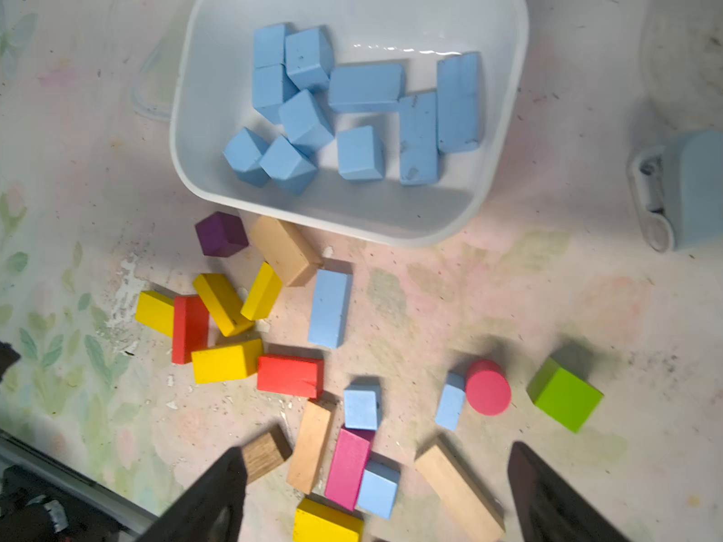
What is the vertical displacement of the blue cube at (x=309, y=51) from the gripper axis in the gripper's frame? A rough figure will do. 5 inches up
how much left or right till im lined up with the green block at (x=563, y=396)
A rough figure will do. 5 inches right
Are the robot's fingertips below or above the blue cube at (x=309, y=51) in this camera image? below
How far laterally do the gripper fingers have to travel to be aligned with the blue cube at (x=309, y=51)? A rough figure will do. 2 inches left
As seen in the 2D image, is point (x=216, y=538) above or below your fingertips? below
